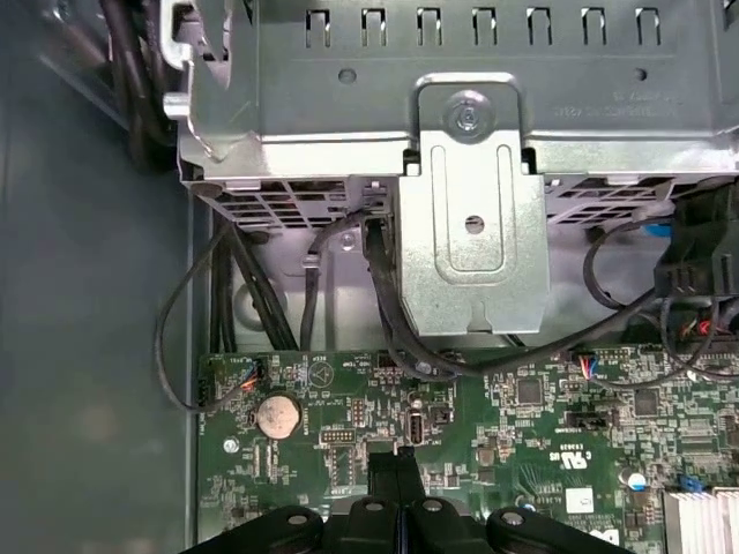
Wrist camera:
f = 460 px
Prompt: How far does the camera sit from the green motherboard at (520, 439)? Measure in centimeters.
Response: 22.3

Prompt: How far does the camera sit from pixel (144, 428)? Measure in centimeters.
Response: 17.5

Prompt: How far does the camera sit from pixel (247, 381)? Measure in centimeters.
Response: 20.3

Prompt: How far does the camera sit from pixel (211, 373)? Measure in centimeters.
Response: 22.4

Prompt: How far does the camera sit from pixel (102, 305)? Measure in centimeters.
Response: 14.9

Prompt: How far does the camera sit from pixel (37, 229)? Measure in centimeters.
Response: 12.0

